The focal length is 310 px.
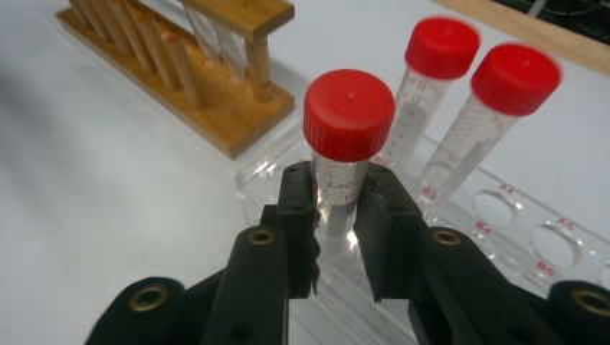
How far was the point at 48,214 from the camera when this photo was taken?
0.638 ft

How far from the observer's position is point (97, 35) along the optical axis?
0.273m

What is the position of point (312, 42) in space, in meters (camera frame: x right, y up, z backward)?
(0.008, 0.126, -0.303)

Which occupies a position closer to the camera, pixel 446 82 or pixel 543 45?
pixel 446 82

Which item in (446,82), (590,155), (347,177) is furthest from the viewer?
(590,155)

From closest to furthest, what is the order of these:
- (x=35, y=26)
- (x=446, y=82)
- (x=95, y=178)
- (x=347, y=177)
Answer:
1. (x=347, y=177)
2. (x=446, y=82)
3. (x=95, y=178)
4. (x=35, y=26)

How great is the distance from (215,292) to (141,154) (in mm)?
190

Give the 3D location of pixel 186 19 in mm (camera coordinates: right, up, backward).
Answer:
(-121, 157, -319)

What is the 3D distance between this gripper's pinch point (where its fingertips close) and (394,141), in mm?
40

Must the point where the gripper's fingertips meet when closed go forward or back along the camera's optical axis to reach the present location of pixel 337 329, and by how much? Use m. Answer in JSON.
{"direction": "forward", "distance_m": 0.052}

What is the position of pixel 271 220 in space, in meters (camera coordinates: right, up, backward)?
(-0.009, -0.013, -0.084)

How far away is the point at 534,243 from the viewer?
120mm

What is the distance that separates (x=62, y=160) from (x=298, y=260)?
0.729 feet

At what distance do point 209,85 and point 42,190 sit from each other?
132 mm

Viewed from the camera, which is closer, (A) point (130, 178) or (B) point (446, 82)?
(B) point (446, 82)

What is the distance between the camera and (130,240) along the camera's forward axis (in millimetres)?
187

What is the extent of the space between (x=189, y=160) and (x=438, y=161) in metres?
0.167

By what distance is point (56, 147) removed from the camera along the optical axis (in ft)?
0.735

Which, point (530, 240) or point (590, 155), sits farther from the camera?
point (590, 155)

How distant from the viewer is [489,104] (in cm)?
9.3

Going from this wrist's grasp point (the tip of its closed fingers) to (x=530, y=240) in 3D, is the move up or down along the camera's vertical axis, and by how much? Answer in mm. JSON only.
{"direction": "down", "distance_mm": 20}

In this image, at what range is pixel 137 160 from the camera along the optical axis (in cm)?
22.0

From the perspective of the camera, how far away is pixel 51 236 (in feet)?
0.612

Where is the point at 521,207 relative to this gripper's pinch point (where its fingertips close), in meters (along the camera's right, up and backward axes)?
(0.081, -0.008, -0.016)

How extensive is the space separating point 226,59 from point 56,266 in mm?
168

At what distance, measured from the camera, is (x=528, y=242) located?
0.395ft

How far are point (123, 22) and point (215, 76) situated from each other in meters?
0.070
